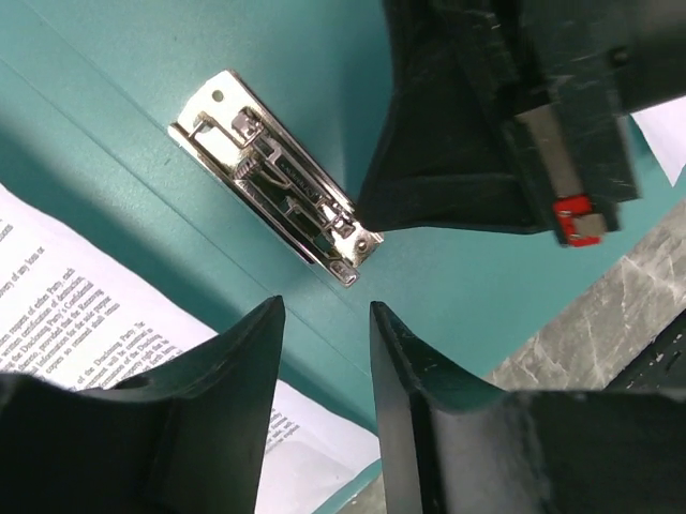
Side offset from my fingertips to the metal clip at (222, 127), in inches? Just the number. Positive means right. -1.7
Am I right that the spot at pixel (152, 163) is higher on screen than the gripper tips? yes
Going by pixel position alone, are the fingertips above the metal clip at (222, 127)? no
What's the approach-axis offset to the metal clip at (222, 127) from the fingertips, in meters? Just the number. 0.066
